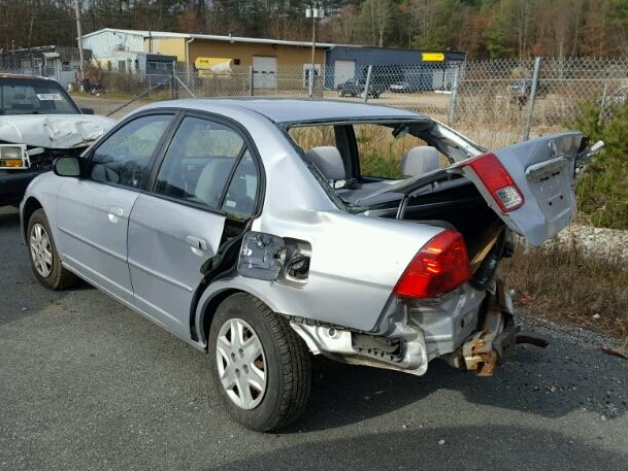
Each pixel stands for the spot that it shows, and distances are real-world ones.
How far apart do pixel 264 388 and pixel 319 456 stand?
0.42 meters

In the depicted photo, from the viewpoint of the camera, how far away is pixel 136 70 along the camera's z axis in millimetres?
44363

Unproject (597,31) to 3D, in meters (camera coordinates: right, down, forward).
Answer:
(29.61, -21.32, 63.75)

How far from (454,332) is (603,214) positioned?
498 cm

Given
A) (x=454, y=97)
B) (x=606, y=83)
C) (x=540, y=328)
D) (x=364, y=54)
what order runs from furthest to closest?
(x=364, y=54) → (x=454, y=97) → (x=606, y=83) → (x=540, y=328)

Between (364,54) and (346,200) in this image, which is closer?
(346,200)

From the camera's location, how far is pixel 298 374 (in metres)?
2.93

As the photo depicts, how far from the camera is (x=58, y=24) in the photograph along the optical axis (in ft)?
244

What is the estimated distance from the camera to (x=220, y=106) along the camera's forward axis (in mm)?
3564

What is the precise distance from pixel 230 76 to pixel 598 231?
15874 millimetres

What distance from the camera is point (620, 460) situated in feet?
9.78

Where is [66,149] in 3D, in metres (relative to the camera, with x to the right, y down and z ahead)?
(-3.06, -1.06, 7.52)

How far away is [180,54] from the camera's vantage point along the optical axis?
2128 inches

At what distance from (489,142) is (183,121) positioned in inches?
252

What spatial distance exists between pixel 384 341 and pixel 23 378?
2.27m

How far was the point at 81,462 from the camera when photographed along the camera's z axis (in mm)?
2867

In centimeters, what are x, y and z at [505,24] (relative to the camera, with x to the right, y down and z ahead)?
(2433, -2682, 7741)

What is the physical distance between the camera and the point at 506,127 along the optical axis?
352 inches

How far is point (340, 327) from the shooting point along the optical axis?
2790mm

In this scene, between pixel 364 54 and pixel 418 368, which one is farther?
pixel 364 54

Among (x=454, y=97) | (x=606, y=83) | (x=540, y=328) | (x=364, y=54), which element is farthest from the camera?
(x=364, y=54)

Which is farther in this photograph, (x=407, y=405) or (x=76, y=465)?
(x=407, y=405)

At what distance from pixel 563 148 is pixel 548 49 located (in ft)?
247
